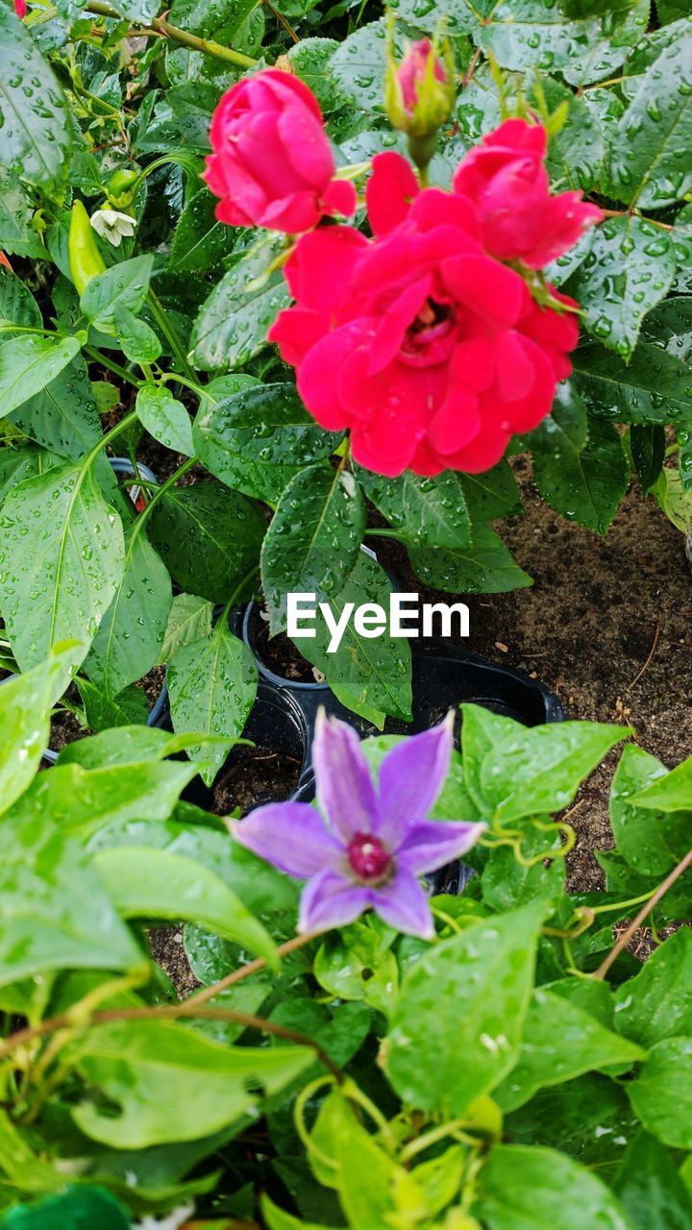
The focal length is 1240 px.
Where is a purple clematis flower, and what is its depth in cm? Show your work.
Pixel: (363, 830)
Endpoints: (299, 917), (452, 745)
Apparent span = √((452 - 299)² + (917 - 745)²) = 230 px
Physical span ≈ 6.1 cm
Depth = focal length × physical span / apparent span = 1240 × 6.1 / 230 = 32.9 cm
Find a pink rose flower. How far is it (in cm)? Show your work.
Pixel: (419, 332)
Endpoints: (340, 227), (503, 453)
Apparent span = √((503 - 340)² + (453 - 227)²) = 279 px
Physical span ≈ 8.2 cm
Depth = focal length × physical span / apparent span = 1240 × 8.2 / 279 = 36.4 cm
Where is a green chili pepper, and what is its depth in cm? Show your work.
Pixel: (83, 250)
Endpoints: (78, 201), (83, 293)
Apparent span = √((83 - 78)² + (293 - 201)²) = 92 px
Physical span ≈ 4.7 cm
Depth = focal length × physical span / apparent span = 1240 × 4.7 / 92 = 63.3 cm
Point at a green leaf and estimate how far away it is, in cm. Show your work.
Pixel: (174, 1083)
Endpoints: (73, 1112), (311, 1063)
Apparent span = √((311 - 73)² + (1112 - 1063)²) = 243 px
Physical span ≈ 5.4 cm
Depth = focal length × physical span / apparent span = 1240 × 5.4 / 243 = 27.6 cm
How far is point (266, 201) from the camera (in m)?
0.370
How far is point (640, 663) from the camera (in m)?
0.945
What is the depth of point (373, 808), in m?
0.338
